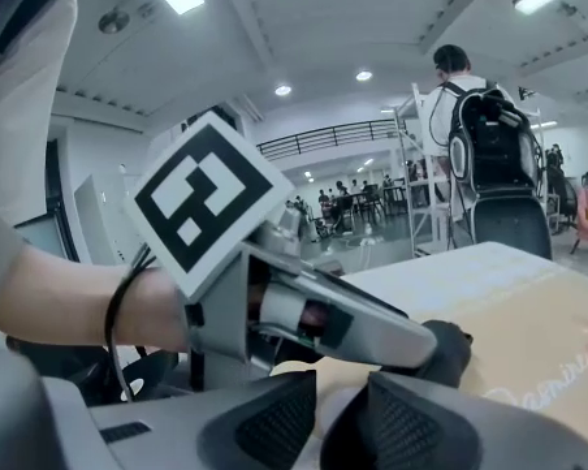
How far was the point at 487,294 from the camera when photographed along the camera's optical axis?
20.2cm

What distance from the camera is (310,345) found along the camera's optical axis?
0.104m

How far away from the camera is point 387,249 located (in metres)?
2.411

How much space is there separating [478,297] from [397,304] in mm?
136

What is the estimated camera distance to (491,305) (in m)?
0.178

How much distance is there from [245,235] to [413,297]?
11.91 inches

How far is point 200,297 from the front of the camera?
104mm

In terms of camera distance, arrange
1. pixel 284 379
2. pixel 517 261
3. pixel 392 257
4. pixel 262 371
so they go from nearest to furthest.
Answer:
pixel 284 379 → pixel 262 371 → pixel 517 261 → pixel 392 257

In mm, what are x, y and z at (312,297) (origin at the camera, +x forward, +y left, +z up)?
(107, -10, -35)

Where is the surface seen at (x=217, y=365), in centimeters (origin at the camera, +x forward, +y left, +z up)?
(11.3, 5.5, -8.2)

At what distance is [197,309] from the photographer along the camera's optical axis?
0.106 m

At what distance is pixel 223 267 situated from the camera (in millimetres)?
101

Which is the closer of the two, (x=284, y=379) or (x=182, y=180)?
(x=284, y=379)

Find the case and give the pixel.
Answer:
[340,460]

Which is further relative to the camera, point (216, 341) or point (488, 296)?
point (488, 296)

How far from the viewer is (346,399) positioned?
5.76 inches

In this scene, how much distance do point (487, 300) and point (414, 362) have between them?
23.5 cm

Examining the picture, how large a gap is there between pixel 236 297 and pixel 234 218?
0.040 m
